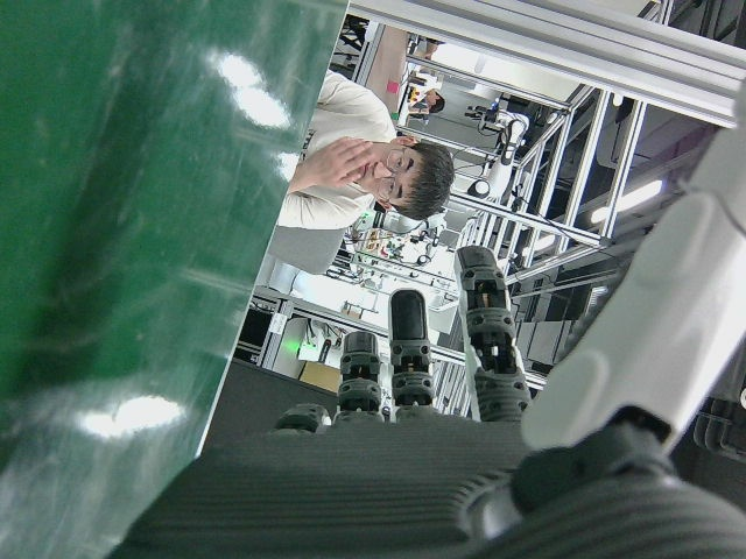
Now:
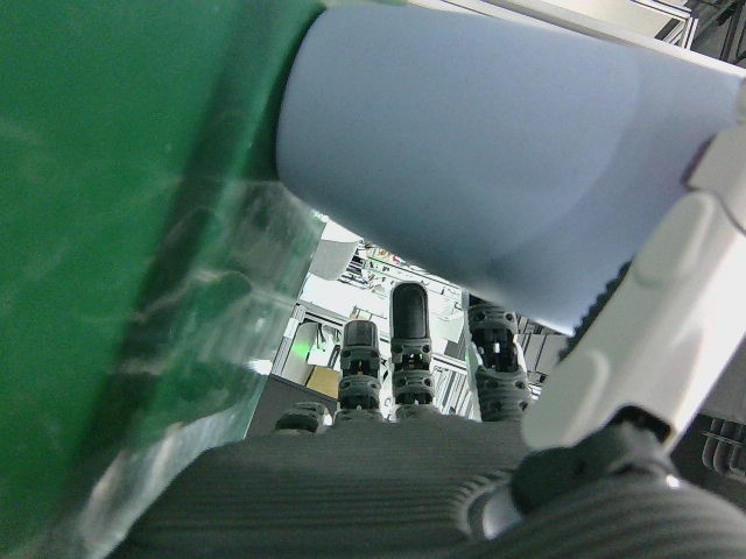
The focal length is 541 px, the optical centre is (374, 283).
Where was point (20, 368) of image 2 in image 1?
out of view
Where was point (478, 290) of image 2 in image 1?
moved
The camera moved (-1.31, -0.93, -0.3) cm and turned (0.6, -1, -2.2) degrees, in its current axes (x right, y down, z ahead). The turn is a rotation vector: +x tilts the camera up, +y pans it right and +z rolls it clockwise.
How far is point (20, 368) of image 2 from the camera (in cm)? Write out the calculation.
In image 1: out of view, so can't triangulate
Depth by eye: about 9.2 cm
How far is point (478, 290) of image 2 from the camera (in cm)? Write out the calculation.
In image 1: it moved, so can't triangulate
Depth by eye: about 17.3 cm
